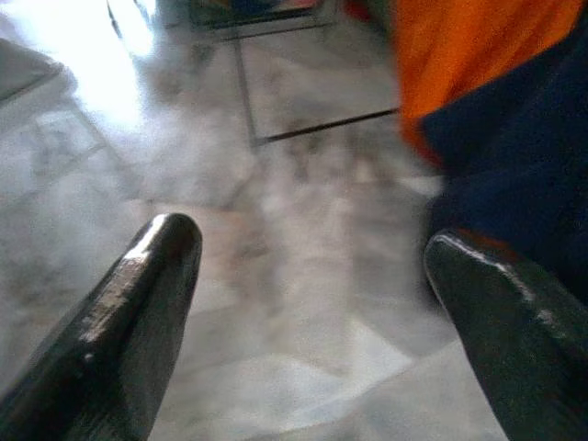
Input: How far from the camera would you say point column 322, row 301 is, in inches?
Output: 31.7 inches
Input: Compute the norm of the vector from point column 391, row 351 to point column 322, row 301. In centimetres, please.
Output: 17.3 centimetres
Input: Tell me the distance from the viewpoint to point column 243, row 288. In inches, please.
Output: 32.1 inches
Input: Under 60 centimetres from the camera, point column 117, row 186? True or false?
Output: false
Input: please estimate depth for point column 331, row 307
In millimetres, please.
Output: 801 millimetres
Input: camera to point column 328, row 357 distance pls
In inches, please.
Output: 29.0 inches
